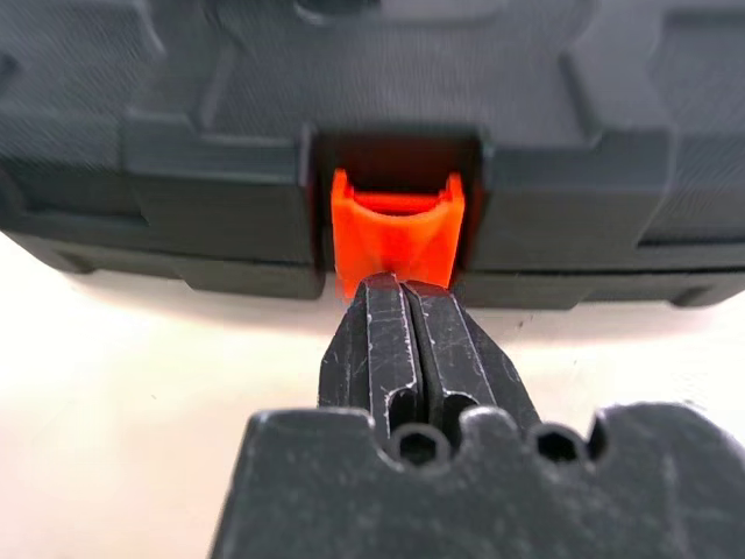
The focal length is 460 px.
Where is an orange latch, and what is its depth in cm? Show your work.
Position in the image: (396, 233)
Edges: (332, 234), (460, 234)
Apparent size = 460 - 332 = 128 px
True size: about 2.6 cm
Depth = focal length * true size / apparent size = 460 * 2.6 / 128 = 9.3 cm
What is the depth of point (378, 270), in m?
0.099
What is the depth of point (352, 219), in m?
0.091
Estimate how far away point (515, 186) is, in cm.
8.4
